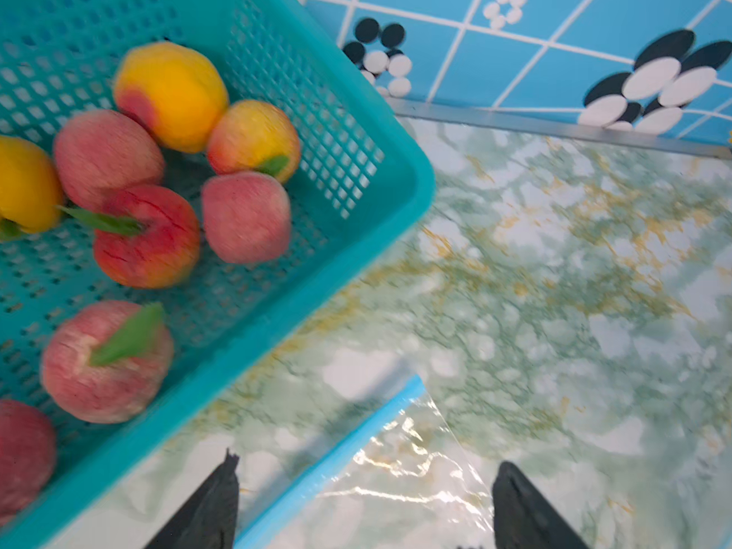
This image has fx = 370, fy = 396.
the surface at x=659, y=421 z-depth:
35.9 centimeters
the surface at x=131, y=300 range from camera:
27.0 centimeters
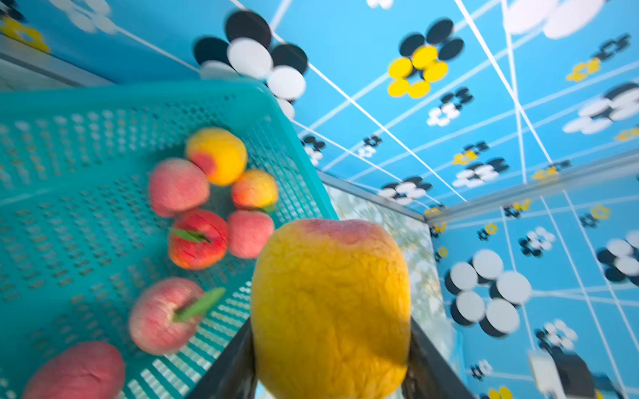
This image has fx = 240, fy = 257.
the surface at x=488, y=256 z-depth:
73.4 centimeters
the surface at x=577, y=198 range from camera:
61.2 centimeters
